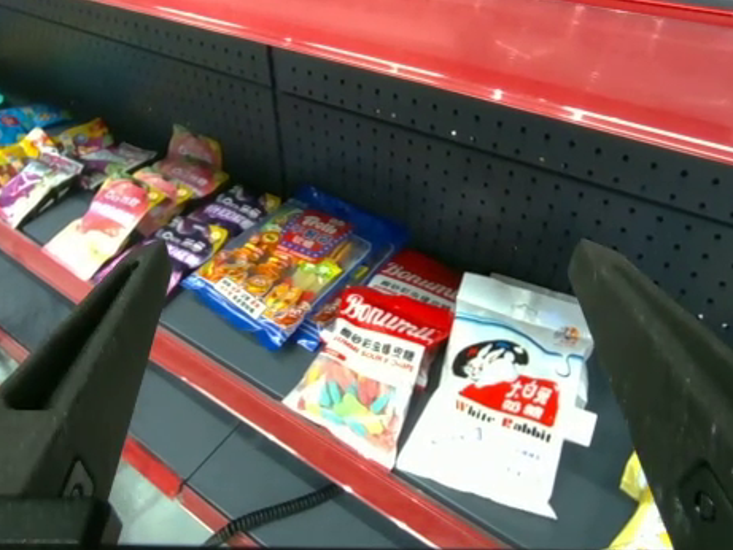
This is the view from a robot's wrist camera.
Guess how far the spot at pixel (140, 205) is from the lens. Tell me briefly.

I'd estimate 71.1cm.

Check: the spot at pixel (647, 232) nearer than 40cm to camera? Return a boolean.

False

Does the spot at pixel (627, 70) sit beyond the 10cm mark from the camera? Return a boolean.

True

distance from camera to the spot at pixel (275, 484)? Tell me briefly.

87.1cm from the camera.

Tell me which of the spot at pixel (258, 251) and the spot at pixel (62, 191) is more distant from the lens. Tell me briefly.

My answer is the spot at pixel (62, 191).

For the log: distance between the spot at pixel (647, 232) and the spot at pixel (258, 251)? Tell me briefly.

Best guess: 42.6cm.

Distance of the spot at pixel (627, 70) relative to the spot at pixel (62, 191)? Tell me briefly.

My estimate is 82.4cm.

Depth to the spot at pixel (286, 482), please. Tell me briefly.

The camera is 87.1cm from the spot at pixel (286, 482).

